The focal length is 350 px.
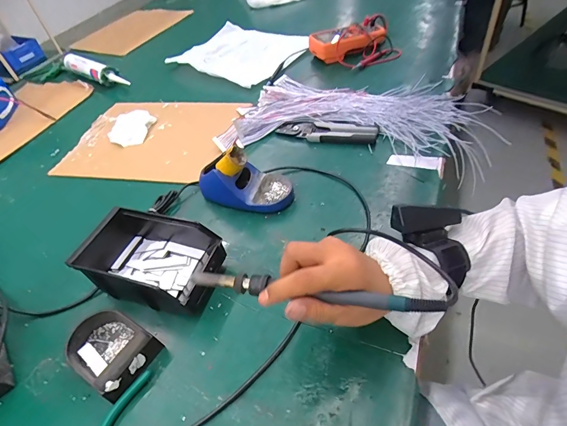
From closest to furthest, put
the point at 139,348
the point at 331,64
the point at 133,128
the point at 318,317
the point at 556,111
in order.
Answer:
the point at 318,317, the point at 139,348, the point at 133,128, the point at 331,64, the point at 556,111

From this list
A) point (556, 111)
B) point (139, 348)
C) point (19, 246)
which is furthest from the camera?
point (556, 111)

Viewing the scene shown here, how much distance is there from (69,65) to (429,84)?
93.6 cm

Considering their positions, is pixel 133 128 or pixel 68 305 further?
pixel 133 128

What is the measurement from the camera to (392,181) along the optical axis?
0.55 m

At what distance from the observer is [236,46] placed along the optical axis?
37.13 inches

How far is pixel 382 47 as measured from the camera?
2.830 ft

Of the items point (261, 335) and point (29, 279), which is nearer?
point (261, 335)

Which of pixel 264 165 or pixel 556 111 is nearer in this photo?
pixel 264 165

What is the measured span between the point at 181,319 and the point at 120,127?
1.602 ft

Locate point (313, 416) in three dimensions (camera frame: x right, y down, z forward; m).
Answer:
(0.030, 0.202, 0.343)

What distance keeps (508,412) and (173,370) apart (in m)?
0.40

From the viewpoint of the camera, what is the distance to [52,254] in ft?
1.80

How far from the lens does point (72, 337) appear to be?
0.41m

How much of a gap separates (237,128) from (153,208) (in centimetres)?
22.3

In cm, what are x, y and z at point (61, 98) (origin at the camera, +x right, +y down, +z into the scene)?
(-55.7, -28.5, 86.3)

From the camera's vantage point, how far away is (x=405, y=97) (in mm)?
682

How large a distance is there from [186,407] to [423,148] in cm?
51.6

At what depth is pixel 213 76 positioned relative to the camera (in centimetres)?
85.2

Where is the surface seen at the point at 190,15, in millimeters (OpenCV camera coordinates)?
(-324, -687, 1204)

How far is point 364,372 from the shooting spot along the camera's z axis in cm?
36.4

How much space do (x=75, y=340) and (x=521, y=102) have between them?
195.9cm

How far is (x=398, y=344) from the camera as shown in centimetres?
37.8
